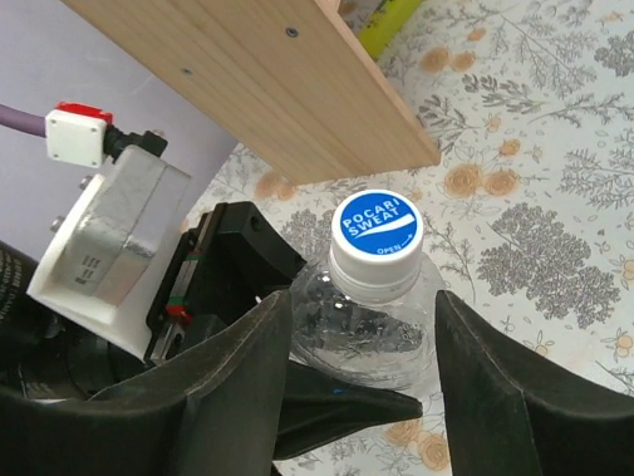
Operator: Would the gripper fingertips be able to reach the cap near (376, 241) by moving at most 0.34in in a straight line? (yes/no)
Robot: No.
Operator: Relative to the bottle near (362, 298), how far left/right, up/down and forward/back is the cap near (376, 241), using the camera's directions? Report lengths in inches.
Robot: right: 0.2, then up: 0.8, then back: 0.7
